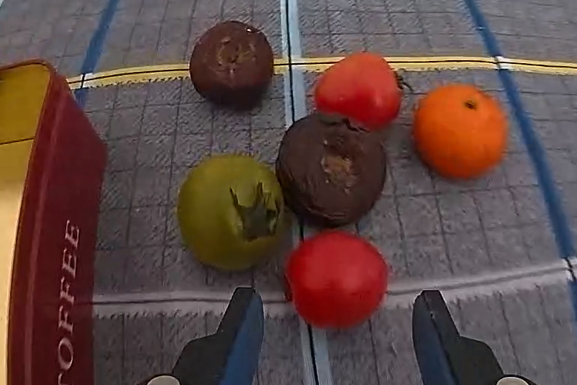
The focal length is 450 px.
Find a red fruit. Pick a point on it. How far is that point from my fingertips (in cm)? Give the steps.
Where the fingertips would meet: at (334, 300), depth ≈ 13.1 cm
Red fruit: at (335, 274), depth ≈ 12.9 cm
Forward = object depth - fingertip depth = 12.9 - 13.1 = -0.2 cm
Right of the fingertips ≈ 0.0 cm
Down from the fingertips ≈ -0.8 cm
Total distance = √(forward² + right² + down²) = √((-0.2)² + 0.0² + (-0.8)²) = 0.8 cm
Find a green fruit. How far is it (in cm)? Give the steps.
Location: (233, 217)
Opposite edges: (215, 156), (247, 268)
Size in the image = √((247 - 215)² + (268 - 156)²) = 116 px
Actual size ≈ 3.6 cm
Depth = focal length × actual size / size in the image = 450 × 3.6 / 116 = 14.0 cm
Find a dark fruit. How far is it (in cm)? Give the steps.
Location: (331, 164)
Opposite edges: (276, 160), (385, 181)
Size in the image = √((385 - 276)² + (181 - 160)²) = 111 px
Actual size ≈ 3.7 cm
Depth = focal length × actual size / size in the image = 450 × 3.7 / 111 = 15.0 cm
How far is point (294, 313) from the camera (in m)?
0.147
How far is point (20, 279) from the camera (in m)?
0.098
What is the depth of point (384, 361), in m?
0.140
